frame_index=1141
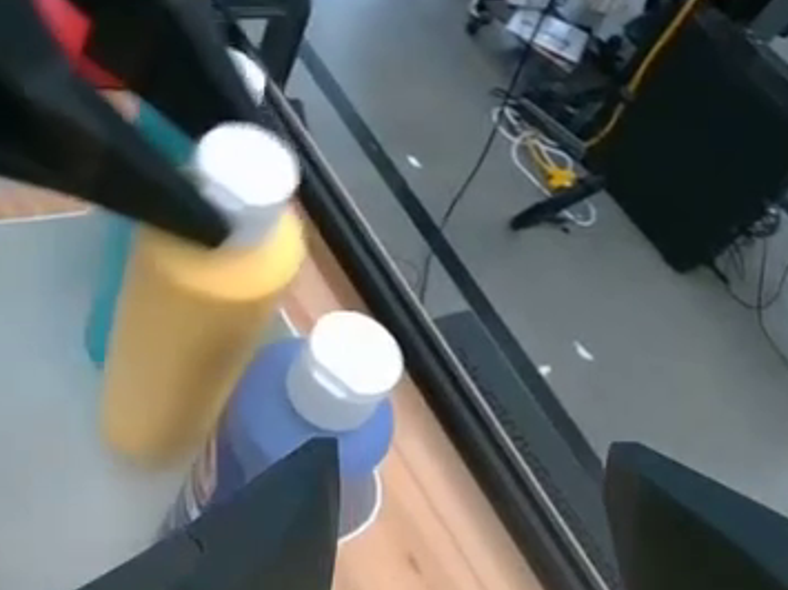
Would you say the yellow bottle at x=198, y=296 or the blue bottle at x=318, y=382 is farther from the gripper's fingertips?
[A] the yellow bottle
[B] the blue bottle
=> [A]
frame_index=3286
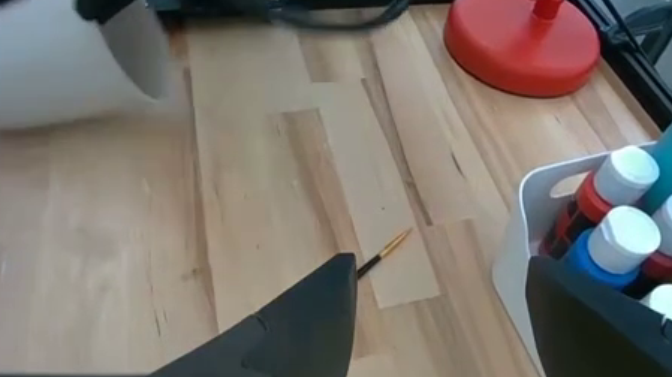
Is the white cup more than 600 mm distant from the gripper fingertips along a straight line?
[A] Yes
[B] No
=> [B]
